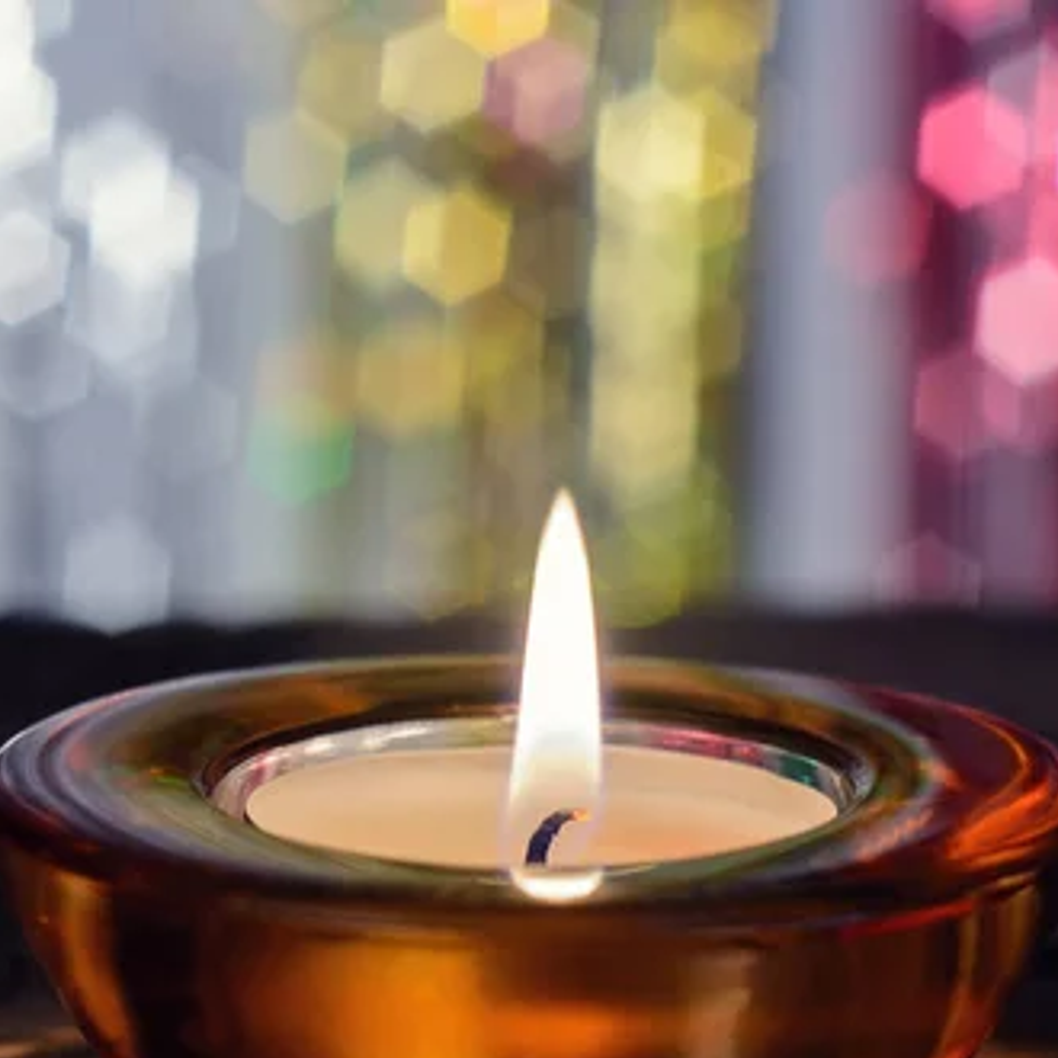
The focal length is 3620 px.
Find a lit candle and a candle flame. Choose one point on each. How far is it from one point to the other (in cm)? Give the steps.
Lit candle: pixel (540, 777), depth ~ 23.1 cm
Candle flame: pixel (559, 722), depth ~ 23.0 cm
Gap across the image ~ 0.4 cm
Depth gap = 23.1 - 23.0 = 0.1 cm
Total distance = sqrt(gap across the image**2 + depth gap**2) = sqrt(0.4**2 + 0.1**2) = 0.4 cm
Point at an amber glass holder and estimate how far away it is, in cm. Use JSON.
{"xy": [517, 989], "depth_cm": 20.9}
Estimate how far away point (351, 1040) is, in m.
0.211
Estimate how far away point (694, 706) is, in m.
0.240
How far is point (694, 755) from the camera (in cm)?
23.9
